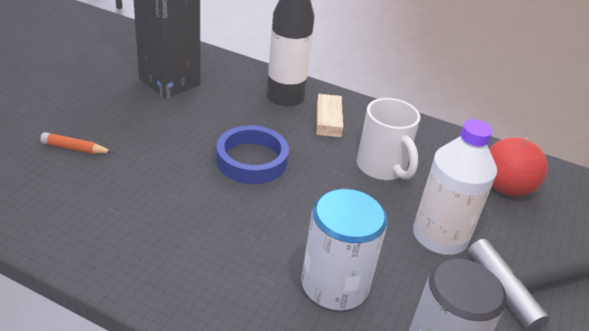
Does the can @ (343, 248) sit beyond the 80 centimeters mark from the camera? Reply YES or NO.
NO
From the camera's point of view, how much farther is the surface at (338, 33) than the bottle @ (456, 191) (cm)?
Roughly 190.3 centimeters farther from the camera.
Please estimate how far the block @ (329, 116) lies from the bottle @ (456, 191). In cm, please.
Estimated: 27.4 centimeters.
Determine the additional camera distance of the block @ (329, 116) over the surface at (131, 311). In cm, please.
That's about 26.8 centimeters.
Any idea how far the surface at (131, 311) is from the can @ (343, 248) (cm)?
About 22.4 centimeters, straight-line.
